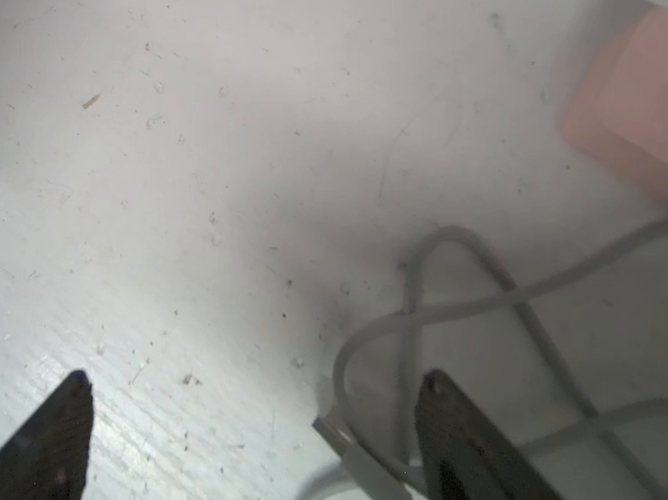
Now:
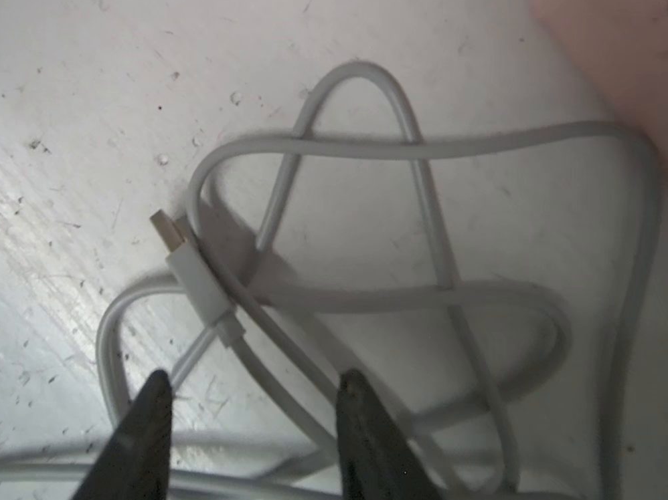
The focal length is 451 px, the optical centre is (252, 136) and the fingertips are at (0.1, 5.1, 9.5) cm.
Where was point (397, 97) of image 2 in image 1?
[481, 249]
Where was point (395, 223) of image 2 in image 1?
[520, 363]
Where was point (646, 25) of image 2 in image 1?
out of view
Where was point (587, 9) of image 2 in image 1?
[619, 142]
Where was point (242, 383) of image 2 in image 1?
out of view
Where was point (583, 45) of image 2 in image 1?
[623, 162]
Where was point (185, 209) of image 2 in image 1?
[332, 403]
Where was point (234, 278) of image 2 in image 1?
[393, 458]
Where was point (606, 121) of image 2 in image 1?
out of view
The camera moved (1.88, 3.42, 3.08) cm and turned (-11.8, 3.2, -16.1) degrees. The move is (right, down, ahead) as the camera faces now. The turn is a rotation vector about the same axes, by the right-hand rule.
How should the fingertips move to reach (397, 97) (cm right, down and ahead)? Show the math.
Same point in image 1: (481, 249)
Lens distortion: small, but non-square pixels can throw off triangulation
Estimated depth ≈ 14.0 cm
Right of the camera = (x - centre x) * depth / focal length = (397 - 252) * 14.0 / 451 = 4.5 cm
Down from the camera = (y - centre y) * depth / focal length = (97 - 136) * 14.0 / 451 = -1.2 cm
From the fingertips = (right, down, depth) - fingertips = (4.5, -1.2, 14.0) - (0.1, 5.1, 9.5) = (4.4, -6.3, 4.5) cm
Between the fingers? no
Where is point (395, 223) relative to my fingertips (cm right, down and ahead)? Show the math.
Same point in image 1: (520, 363)
Lens distortion: small, but non-square pixels can throw off triangulation
Estimated depth ≈ 13.8 cm
Right of the camera ≈ 4.4 cm
Down from the camera ≈ 2.5 cm
From the fingertips = (right, down, depth) - fingertips = (4.4, 2.5, 13.8) - (0.1, 5.1, 9.5) = (4.3, -2.6, 4.3) cm
Between the fingers? no
